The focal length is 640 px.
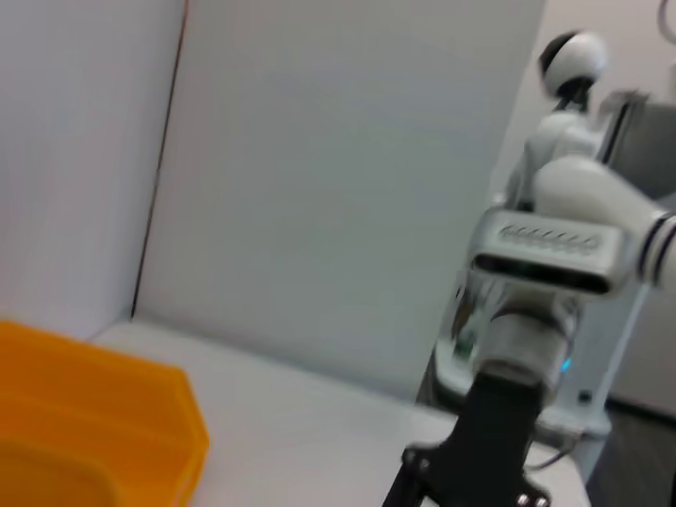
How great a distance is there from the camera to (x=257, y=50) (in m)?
0.746

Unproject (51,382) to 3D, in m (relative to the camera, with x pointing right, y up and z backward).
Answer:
(-0.222, -0.101, -0.515)

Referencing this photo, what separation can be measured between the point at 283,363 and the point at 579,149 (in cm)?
121.8

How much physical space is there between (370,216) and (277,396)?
24.0 cm

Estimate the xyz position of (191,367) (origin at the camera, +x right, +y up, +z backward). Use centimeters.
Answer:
(-16.6, -13.2, -76.7)

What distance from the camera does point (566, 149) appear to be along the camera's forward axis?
1751 millimetres

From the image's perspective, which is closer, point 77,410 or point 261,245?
point 77,410

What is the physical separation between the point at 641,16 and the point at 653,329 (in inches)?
50.19

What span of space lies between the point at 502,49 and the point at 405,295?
30.3cm

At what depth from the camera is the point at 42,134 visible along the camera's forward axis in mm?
548

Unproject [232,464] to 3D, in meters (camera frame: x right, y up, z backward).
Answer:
(-0.093, -0.196, -0.610)

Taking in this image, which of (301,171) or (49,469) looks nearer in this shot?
(49,469)

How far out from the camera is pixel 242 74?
75.6cm

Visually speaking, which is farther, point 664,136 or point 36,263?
point 664,136

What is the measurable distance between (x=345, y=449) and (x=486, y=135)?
379mm

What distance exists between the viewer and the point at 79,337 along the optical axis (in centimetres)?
73.9

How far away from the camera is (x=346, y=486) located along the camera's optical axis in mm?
621

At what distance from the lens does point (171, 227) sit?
2.688ft

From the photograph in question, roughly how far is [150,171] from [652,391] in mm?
2657

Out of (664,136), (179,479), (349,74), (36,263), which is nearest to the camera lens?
(179,479)

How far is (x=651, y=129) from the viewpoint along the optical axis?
1784 millimetres

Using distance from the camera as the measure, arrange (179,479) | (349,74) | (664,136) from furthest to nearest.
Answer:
1. (664,136)
2. (349,74)
3. (179,479)

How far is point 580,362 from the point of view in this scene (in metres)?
1.990
